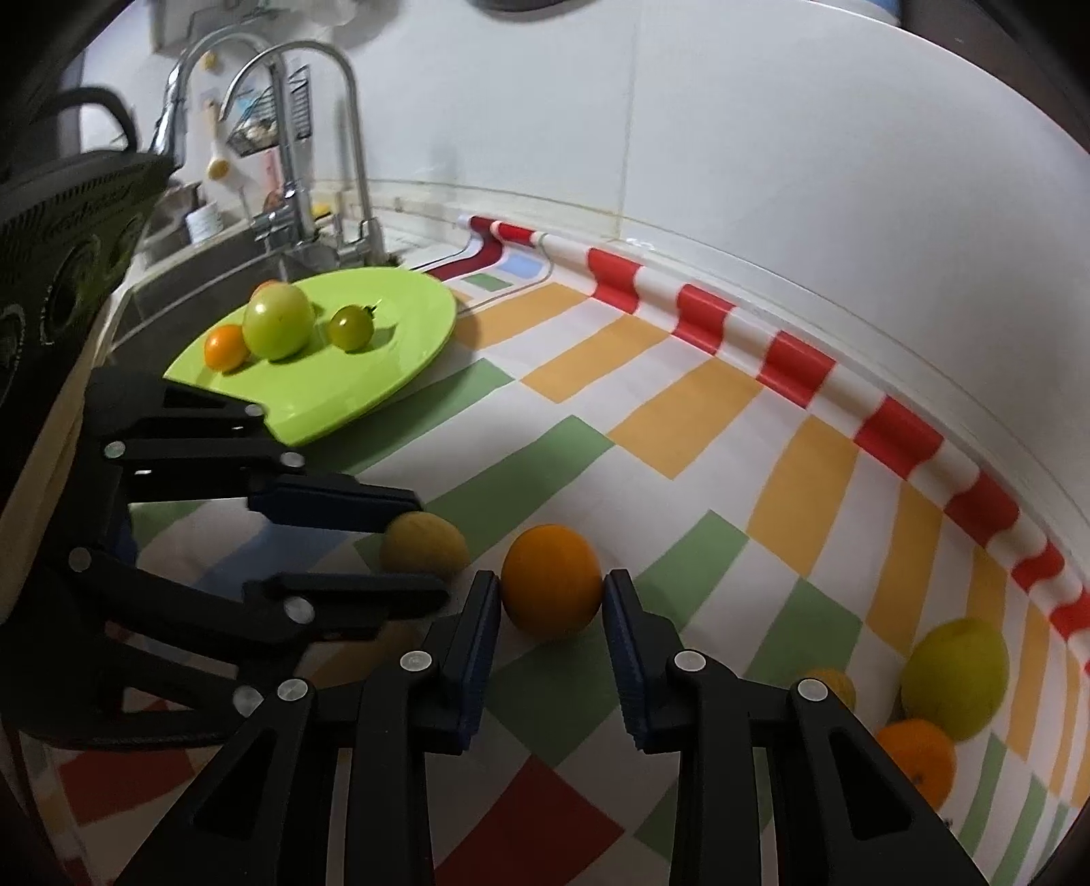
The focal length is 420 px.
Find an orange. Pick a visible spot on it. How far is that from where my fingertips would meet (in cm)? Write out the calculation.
Where the fingertips would meet: pixel (554, 585), depth ≈ 12.9 cm
Orange: pixel (550, 576), depth ≈ 11.2 cm
Forward = object depth - fingertip depth = 11.2 - 12.9 = -1.7 cm
Right of the fingertips ≈ -0.1 cm
Down from the fingertips ≈ -0.7 cm
Straight-line distance = sqrt(forward^2 + right^2 + down^2) = sqrt((-1.7)^2 + (-0.1)^2 + (-0.7)^2) = 1.8 cm
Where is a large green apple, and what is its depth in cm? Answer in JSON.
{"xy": [278, 321], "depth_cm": 20.0}
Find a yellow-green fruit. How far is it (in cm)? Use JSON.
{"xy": [417, 542], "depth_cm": 12.7}
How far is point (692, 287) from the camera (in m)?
0.226
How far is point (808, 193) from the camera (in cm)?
15.9
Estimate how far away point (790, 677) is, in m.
0.116
